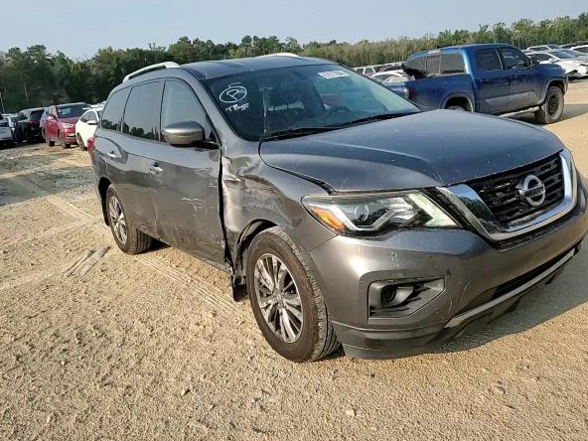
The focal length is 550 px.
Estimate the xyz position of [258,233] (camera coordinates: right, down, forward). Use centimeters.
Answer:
(-21, 8, 325)

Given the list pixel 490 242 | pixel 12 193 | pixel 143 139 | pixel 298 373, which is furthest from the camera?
pixel 12 193

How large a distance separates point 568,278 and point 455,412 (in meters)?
1.71

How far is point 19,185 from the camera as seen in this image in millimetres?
11940

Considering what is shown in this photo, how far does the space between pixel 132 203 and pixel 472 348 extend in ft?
10.7

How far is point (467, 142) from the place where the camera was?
3.00 metres

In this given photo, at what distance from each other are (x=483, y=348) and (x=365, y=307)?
90 cm

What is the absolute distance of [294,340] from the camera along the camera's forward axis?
3.13 meters

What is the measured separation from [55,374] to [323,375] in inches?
67.4

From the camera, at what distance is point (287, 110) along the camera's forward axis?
12.5 ft

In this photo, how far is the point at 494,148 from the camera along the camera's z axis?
2.93 metres

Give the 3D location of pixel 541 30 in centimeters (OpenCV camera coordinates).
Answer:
(3036, -2331, 6760)

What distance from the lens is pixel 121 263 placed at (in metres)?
5.58

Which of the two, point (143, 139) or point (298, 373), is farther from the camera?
point (143, 139)

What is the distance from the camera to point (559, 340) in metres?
3.10

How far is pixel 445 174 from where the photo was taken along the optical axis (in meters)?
2.69

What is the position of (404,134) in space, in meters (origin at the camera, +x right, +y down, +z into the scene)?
(0.65, -0.50, 3.23)

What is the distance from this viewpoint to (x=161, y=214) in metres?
4.46

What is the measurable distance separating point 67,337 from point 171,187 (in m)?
1.32

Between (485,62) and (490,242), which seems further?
(485,62)

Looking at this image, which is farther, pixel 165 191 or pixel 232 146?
pixel 165 191

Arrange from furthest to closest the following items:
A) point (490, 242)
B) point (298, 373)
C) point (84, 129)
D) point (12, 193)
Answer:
point (84, 129) > point (12, 193) > point (298, 373) > point (490, 242)

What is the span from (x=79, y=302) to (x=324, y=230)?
2779 millimetres
